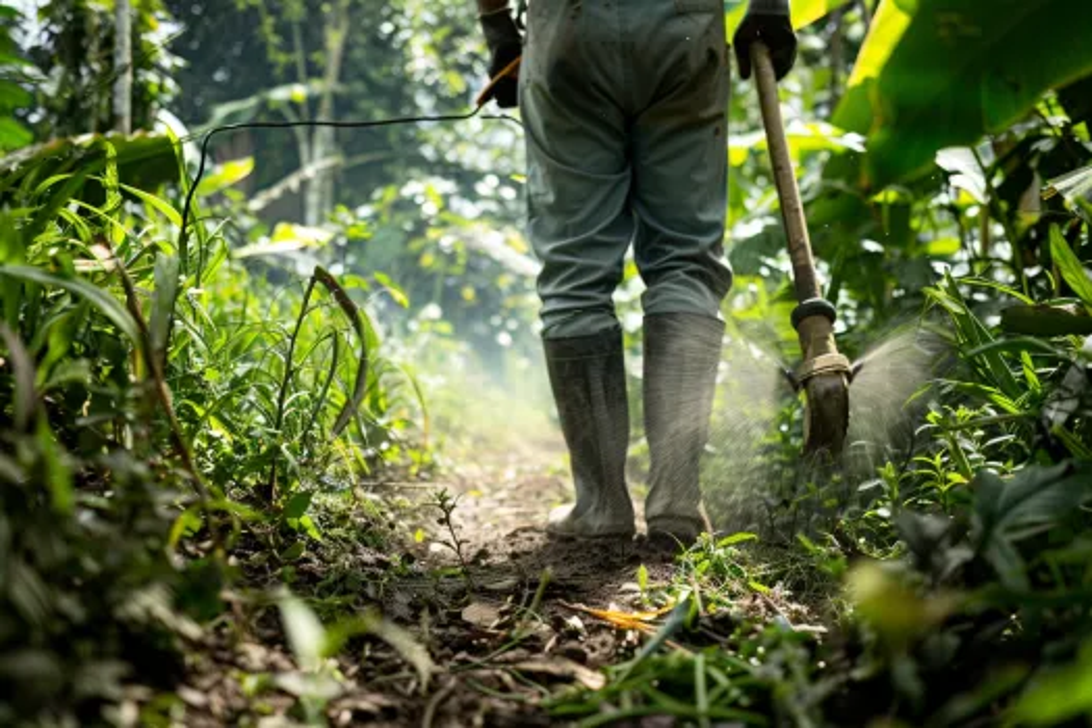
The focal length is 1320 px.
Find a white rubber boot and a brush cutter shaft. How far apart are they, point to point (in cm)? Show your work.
White rubber boot: at (679, 419), depth ≈ 218.3 cm
Brush cutter shaft: at (785, 177), depth ≈ 220.7 cm
Gap in the image plane ≈ 44.1 cm
Depth gap = 220.7 - 218.3 = 2.4 cm
Total distance = sqrt(gap in the image plane^2 + depth gap^2) = sqrt(44.1^2 + 2.4^2) = 44.2 cm
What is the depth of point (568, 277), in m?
2.24
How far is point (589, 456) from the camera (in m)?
2.23
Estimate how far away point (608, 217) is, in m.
2.26
